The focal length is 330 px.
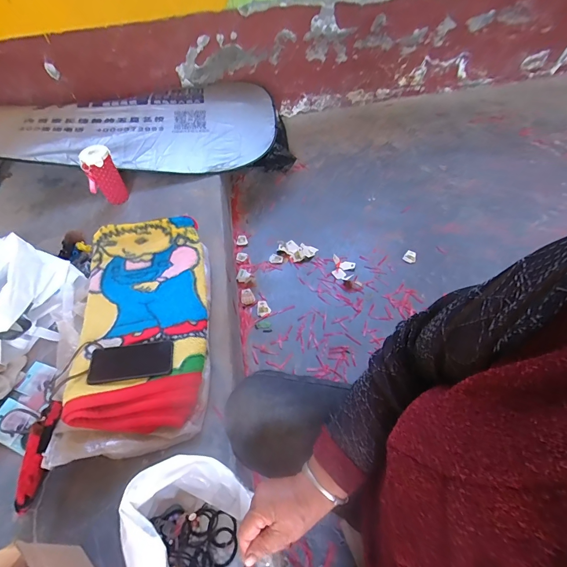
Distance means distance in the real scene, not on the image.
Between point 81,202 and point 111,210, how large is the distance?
16.0 cm

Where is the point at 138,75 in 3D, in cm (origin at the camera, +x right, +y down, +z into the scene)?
(-79.3, -113.7, 180.9)

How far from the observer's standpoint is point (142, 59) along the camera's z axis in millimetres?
1752

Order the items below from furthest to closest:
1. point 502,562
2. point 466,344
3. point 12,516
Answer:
1. point 12,516
2. point 466,344
3. point 502,562

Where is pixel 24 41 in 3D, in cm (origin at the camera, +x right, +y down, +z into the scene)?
(-122.3, -114.6, 156.3)

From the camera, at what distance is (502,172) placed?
149.9 cm

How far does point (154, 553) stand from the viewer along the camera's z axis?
46.5cm

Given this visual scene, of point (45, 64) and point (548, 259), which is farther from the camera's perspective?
point (45, 64)

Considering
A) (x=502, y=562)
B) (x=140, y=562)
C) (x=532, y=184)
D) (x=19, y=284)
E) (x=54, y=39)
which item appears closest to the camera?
(x=502, y=562)

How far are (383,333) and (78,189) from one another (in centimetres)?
126.3

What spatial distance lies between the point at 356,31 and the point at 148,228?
1.712 metres

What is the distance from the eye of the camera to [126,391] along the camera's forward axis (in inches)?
25.93

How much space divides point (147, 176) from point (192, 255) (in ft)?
2.073

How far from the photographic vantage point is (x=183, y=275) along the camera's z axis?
856 mm

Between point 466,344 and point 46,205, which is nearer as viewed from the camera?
point 466,344

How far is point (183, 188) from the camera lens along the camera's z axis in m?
1.291

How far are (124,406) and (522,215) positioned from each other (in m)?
1.504

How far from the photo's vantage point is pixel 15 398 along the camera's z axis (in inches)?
29.40

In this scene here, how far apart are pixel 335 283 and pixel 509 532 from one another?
0.959m

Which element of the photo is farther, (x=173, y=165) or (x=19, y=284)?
(x=173, y=165)

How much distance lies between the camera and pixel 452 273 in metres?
1.178

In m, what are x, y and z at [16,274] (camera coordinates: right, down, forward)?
(-0.645, -0.023, 0.799)

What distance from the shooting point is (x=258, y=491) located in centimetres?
39.7
